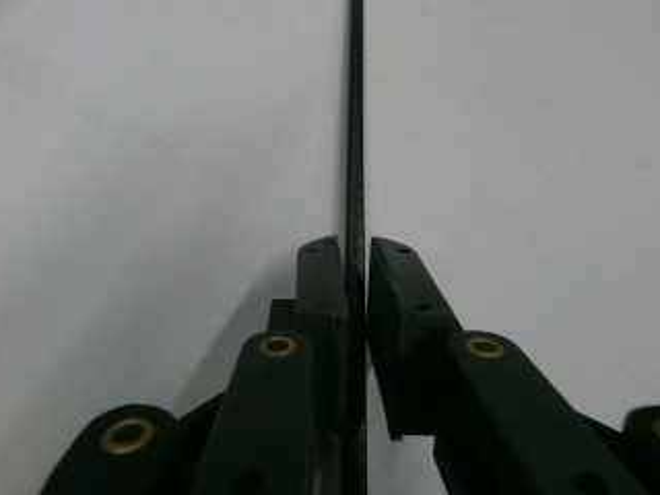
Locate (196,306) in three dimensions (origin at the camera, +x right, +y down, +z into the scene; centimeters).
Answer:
(-3.3, 1.4, 10.8)

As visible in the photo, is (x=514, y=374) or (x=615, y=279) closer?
(x=514, y=374)

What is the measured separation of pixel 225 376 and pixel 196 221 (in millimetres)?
40

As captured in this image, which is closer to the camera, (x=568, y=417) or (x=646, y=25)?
(x=568, y=417)

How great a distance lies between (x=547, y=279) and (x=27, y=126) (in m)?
0.15

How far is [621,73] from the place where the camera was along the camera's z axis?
160mm

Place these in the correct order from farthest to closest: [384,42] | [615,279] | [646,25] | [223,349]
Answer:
[646,25] > [384,42] > [615,279] > [223,349]

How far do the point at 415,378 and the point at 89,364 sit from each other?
0.241 ft

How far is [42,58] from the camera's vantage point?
0.420 feet

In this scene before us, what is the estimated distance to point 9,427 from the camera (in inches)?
3.64

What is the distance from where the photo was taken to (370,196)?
127mm

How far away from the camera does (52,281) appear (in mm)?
105

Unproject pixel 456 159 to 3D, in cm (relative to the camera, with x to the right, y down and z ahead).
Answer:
(3.8, -2.6, 13.6)

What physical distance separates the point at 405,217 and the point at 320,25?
7.3cm

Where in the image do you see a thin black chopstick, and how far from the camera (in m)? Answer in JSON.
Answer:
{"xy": [355, 124], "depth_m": 0.133}

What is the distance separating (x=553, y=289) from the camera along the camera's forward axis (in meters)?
0.12

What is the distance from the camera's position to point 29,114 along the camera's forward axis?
0.12 meters

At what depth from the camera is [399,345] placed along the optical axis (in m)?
0.07
